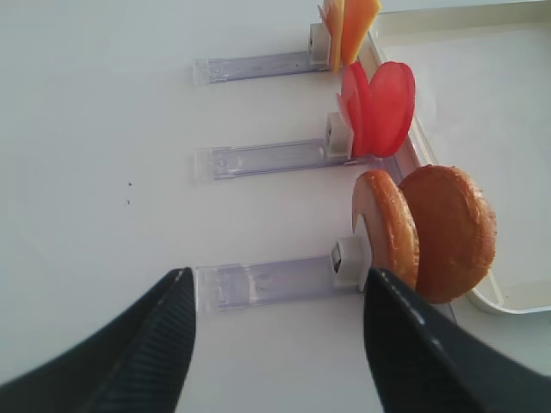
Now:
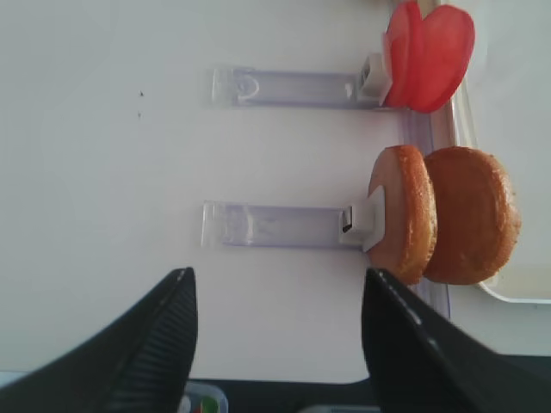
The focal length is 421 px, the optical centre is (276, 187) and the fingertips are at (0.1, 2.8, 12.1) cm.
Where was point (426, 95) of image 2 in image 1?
[386, 137]
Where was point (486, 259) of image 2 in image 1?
[473, 254]
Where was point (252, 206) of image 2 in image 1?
[245, 266]
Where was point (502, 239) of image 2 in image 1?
[481, 231]
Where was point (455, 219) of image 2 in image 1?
[435, 231]
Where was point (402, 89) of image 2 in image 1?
[363, 135]
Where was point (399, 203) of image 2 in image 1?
[376, 216]
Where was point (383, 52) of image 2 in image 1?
[340, 110]
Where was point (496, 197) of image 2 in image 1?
[464, 194]
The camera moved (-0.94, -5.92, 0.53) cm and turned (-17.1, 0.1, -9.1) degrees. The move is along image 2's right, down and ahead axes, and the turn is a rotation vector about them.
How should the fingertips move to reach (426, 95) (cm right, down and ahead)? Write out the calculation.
In image 1: (386, 137)
Lens distortion: small
With the camera's turn undone = (386, 137) rotated by (17.1, -0.1, 9.1) degrees = (411, 22)
Disparity in y = 22 − 95 = -73 px
Pixels from centre = 22 − 187 = -165 px
Depth = (focal length × move down − pixels from centre × move ahead) ÷ disparity = (421 × (-5.92) − (-165) × 0.53) ÷ (-73) = (-2492.32 − (-87.45)) ÷ (-73) = -2404.87 ÷ (-73) = 32.9 cm
Right of the camera = (x − centre x) × depth ÷ focal length = (426 − 276) × 32.9 ÷ 421 = 11.7 cm
Down from the camera = (y − centre y) × depth ÷ focal length = (95 − 187) × 32.9 ÷ 421 = -7.2 cm
Offset = (right, down, depth) − fingertips = (11.7, -7.2, 32.9) − (0.1, 2.8, 12.1) = (11.6, -10.0, 20.8) cm
Between the fingers? no
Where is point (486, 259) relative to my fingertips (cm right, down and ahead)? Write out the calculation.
In image 1: (473, 254)
Lens distortion: small
With the camera's turn undone = (473, 254) rotated by (17.1, -0.1, 9.1) degrees = (467, 158)
Disparity in y = 158 − 259 = -101 px
Pixels from centre = 158 − 187 = -29 px
Depth = (focal length × move down − pixels from centre × move ahead) ÷ disparity = (421 × (-5.92) − (-29) × 0.53) ÷ (-101) = (-2492.32 − (-15.37)) ÷ (-101) = -2476.95 ÷ (-101) = 24.5 cm
Right of the camera = (x − centre x) × depth ÷ focal length = (486 − 276) × 24.5 ÷ 421 = 12.2 cm
Down from the camera = (y − centre y) × depth ÷ focal length = (259 − 187) × 24.5 ÷ 421 = 4.2 cm
Offset = (right, down, depth) − fingertips = (12.2, 4.2, 24.5) − (0.1, 2.8, 12.1) = (12.1, 1.4, 12.4) cm
Between the fingers? no
